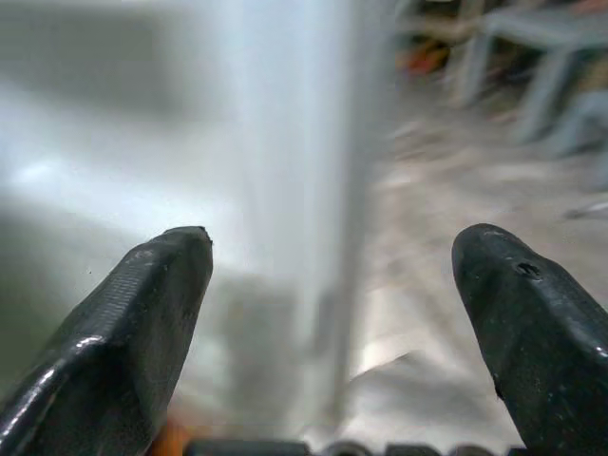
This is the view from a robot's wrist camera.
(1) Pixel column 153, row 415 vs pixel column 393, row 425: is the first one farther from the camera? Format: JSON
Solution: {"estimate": false}
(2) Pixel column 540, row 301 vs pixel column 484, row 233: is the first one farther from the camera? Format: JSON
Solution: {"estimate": false}
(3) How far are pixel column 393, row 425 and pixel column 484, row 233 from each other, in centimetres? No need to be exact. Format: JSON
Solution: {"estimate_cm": 86}
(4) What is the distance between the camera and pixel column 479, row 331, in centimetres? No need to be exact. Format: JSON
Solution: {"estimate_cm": 9}
